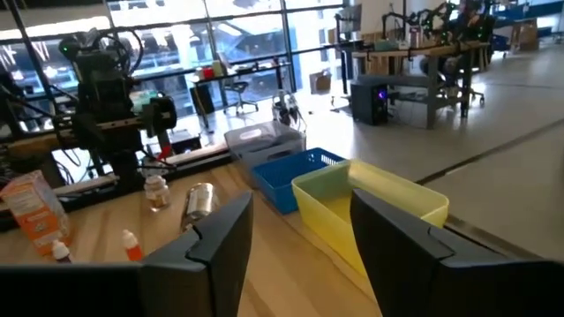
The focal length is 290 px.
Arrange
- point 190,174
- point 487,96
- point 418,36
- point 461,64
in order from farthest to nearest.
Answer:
point 487,96, point 461,64, point 418,36, point 190,174

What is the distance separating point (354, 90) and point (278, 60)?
1375mm

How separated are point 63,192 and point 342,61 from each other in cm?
423.8

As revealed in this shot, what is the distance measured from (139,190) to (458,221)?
5.569 ft

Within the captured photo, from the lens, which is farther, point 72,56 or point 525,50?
point 525,50

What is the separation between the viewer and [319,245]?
0.395 m

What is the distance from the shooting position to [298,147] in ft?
1.971

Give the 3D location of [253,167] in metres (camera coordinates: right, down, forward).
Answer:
(-0.053, 0.016, 0.539)

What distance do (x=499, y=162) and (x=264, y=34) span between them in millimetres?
3297

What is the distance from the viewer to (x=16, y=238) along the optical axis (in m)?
0.522

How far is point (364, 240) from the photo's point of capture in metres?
0.095

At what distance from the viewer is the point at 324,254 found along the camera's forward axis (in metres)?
0.377

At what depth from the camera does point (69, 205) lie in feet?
1.951

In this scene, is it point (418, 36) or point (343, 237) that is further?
point (418, 36)

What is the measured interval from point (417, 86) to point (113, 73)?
330.5 centimetres

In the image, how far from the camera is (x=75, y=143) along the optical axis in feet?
1.503

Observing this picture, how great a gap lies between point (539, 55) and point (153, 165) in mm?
6526

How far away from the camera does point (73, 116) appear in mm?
443

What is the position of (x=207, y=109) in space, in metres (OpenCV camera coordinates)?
(-1.035, -0.678, 4.012)

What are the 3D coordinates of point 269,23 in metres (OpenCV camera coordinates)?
(-0.179, -1.955, 4.141)

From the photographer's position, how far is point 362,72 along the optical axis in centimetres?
365.7

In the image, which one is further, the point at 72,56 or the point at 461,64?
the point at 461,64

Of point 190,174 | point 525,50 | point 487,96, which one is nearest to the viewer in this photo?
point 190,174
